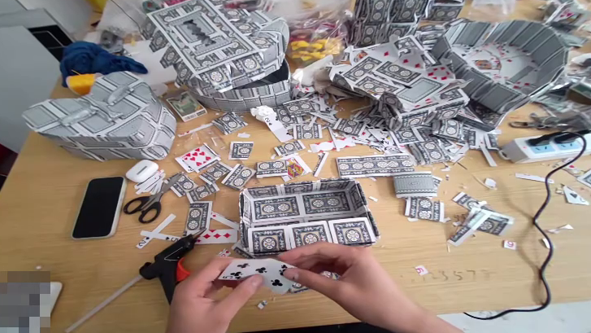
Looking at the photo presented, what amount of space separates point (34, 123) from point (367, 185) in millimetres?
614

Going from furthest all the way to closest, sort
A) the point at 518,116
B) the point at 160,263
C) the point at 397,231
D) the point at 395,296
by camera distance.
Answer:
1. the point at 518,116
2. the point at 397,231
3. the point at 160,263
4. the point at 395,296

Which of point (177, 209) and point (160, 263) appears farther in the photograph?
point (177, 209)

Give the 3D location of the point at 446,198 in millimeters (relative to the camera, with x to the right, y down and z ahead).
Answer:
(256, 73, 455)

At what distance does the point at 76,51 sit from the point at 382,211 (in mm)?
839

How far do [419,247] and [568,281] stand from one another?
19.8cm

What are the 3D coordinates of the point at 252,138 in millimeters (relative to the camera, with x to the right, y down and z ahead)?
(-92, -79, 528)

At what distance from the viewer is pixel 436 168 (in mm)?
486

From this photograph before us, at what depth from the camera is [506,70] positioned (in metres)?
0.562

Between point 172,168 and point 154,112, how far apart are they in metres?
0.144

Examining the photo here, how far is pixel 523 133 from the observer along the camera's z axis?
531 millimetres

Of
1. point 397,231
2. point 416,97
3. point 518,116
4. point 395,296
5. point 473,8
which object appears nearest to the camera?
point 395,296

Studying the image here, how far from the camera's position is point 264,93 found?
1.676 feet

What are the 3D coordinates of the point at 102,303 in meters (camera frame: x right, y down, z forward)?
(-0.294, 0.276, 0.362)

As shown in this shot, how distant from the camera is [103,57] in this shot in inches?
24.49

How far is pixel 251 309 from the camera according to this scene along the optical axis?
1.188 ft

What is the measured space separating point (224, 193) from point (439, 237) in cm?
36.9

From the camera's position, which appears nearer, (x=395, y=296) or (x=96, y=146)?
(x=395, y=296)

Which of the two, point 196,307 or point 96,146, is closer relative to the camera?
point 196,307

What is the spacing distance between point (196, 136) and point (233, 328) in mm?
444

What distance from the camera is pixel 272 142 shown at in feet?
1.703

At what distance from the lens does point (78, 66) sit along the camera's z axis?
596mm

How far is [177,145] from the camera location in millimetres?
520
